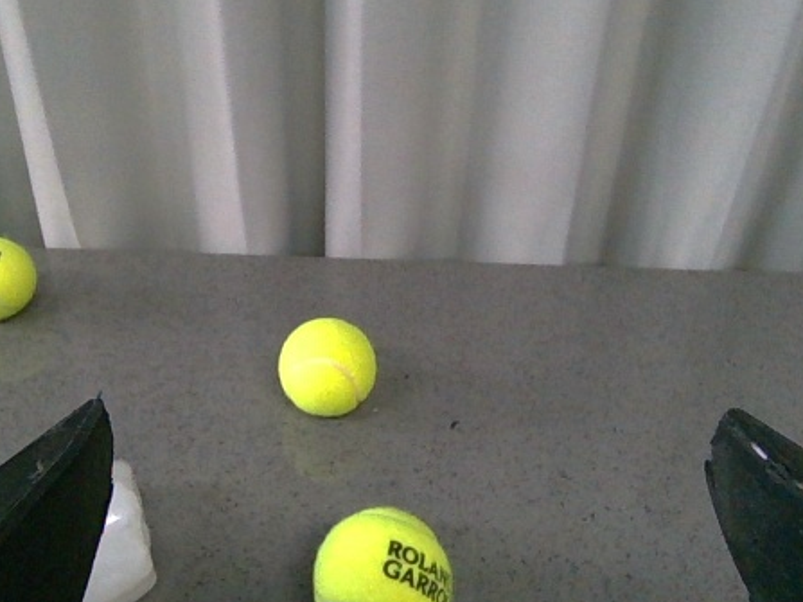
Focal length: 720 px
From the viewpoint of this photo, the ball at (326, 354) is 471 mm away.
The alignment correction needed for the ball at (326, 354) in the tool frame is 18 mm left and 218 mm down.
